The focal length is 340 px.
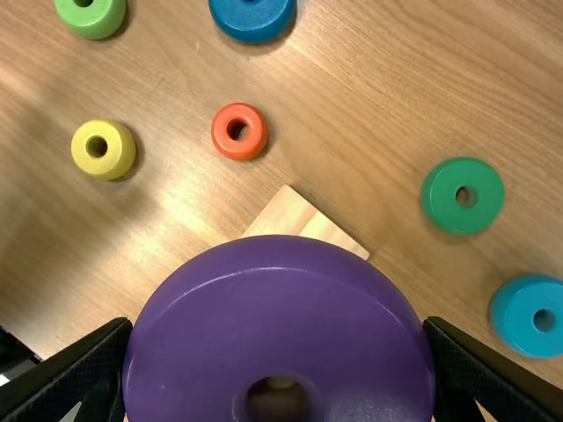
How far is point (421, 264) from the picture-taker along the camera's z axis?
27.1cm

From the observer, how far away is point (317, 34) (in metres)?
0.268

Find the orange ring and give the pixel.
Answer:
(238,132)

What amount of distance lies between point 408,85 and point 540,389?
0.253m

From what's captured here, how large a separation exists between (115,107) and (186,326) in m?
0.260

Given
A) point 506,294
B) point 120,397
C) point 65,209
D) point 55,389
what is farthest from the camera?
point 65,209

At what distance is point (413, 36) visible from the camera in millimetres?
263

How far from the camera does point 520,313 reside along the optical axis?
9.76 inches

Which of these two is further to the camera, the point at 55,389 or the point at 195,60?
the point at 195,60

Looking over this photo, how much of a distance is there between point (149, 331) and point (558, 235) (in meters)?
0.311

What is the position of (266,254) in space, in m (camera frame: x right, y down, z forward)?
(-0.002, 0.010, 0.079)

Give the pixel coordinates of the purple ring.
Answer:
[281,307]

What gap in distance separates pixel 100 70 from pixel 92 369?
27.6cm

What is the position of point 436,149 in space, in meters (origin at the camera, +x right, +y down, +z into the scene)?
(0.126, -0.050, 0.266)

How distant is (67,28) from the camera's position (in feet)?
0.924

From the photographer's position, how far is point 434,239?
270mm

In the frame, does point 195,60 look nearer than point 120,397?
No

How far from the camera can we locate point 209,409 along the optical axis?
0.080m

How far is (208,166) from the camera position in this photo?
0.279 meters
